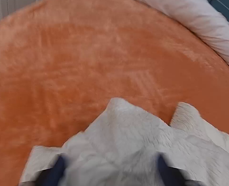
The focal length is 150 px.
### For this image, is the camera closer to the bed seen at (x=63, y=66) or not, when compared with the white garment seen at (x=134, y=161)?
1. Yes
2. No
2

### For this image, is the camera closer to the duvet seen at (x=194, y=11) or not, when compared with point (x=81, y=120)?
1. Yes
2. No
2

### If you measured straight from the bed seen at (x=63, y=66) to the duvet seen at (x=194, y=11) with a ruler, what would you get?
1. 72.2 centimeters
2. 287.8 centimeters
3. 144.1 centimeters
1

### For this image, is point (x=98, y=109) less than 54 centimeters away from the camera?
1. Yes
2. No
1

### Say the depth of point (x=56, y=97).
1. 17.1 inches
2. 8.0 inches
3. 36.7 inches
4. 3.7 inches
2

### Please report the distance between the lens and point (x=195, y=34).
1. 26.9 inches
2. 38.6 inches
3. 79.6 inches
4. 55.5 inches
1

